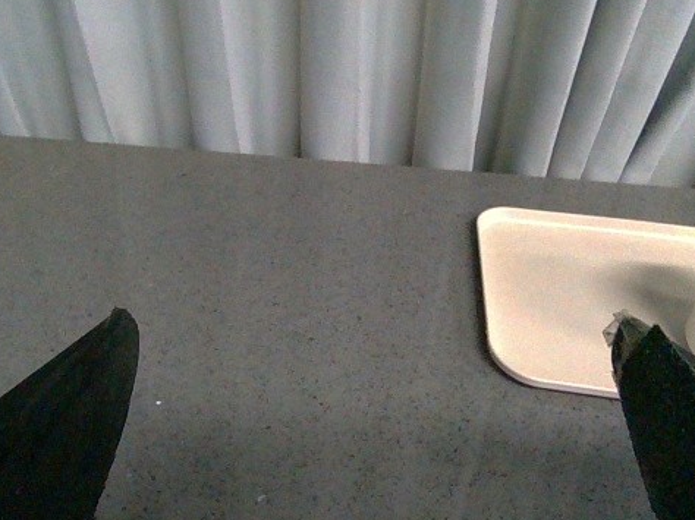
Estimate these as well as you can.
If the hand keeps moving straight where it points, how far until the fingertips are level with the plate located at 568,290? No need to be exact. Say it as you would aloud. thirty-one centimetres
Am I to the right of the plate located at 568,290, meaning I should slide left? no
